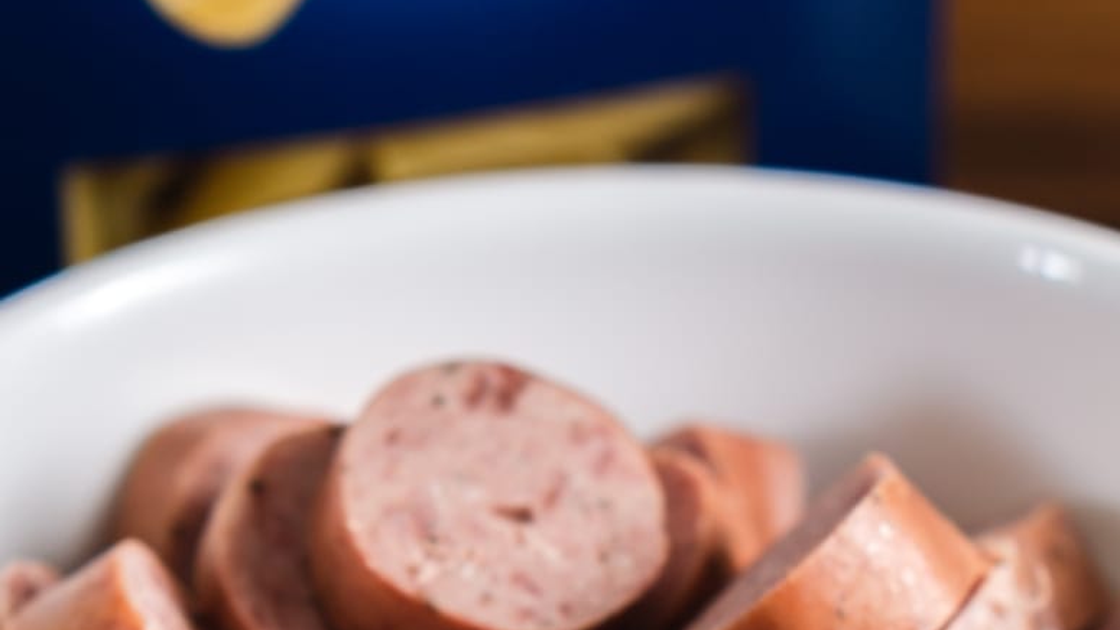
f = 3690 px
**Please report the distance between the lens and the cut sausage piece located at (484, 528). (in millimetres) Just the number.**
303

